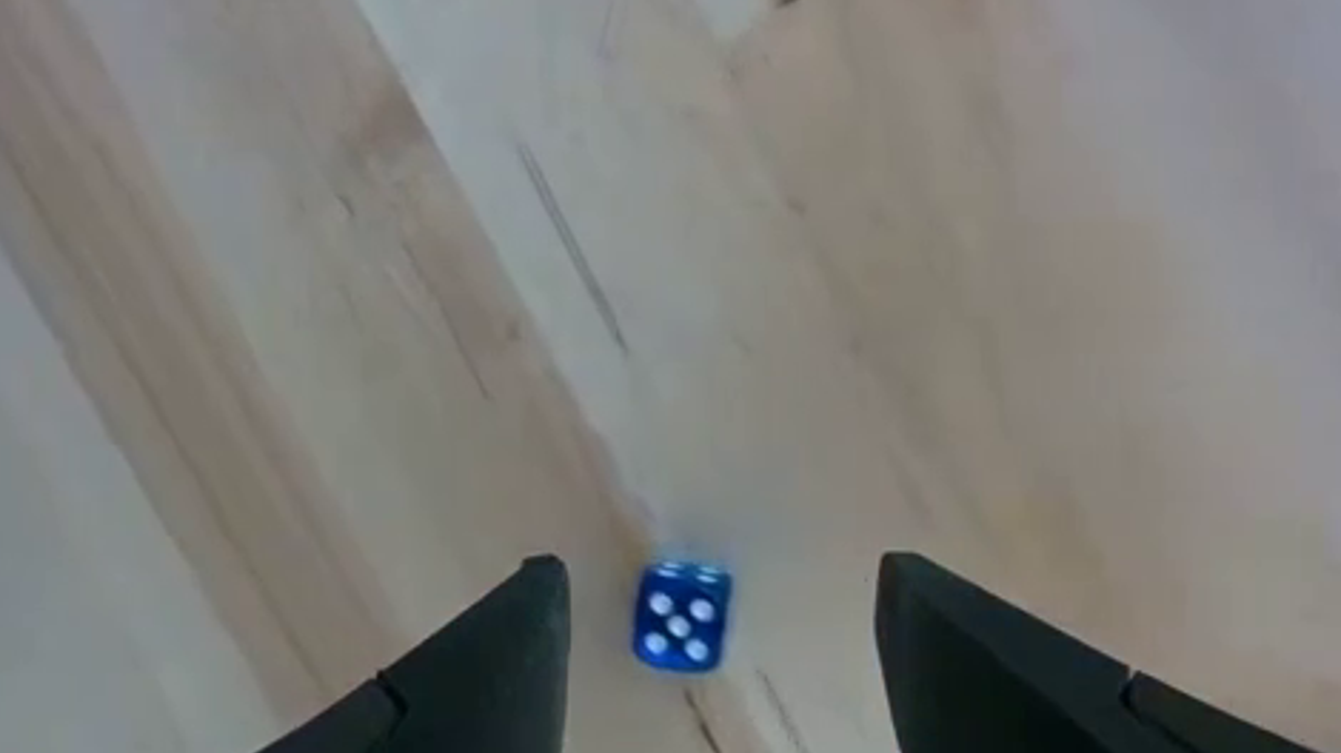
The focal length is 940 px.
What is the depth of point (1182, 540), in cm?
13.8
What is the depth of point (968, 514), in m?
0.142
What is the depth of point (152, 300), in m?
0.157
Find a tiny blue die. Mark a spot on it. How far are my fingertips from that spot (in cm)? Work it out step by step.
Where the fingertips would meet: at (747, 611), depth ≈ 10.9 cm
Tiny blue die: at (683, 620), depth ≈ 13.6 cm
Forward = object depth - fingertip depth = 13.6 - 10.9 = 2.7 cm
Right of the fingertips ≈ -0.7 cm
Down from the fingertips ≈ 0.6 cm
Straight-line distance = √(forward² + right² + down²) = √(2.7² + (-0.7)² + 0.6²) = 2.9 cm
